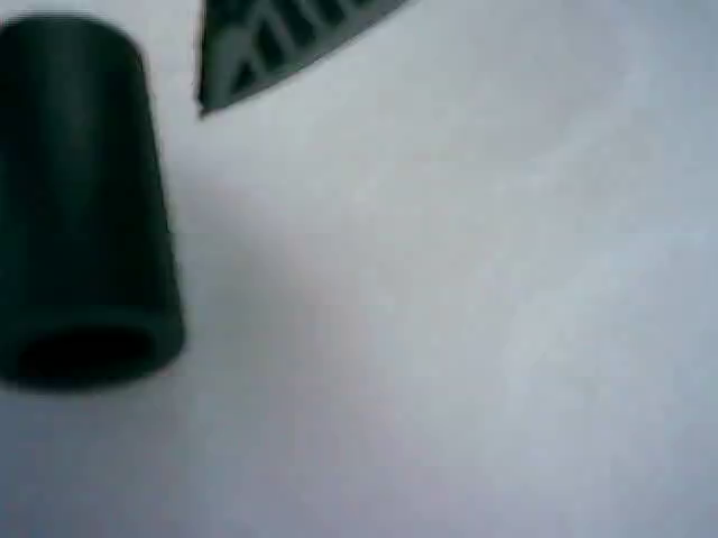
At what distance from the camera does the spot at (712, 225) appear? 150 millimeters or so.
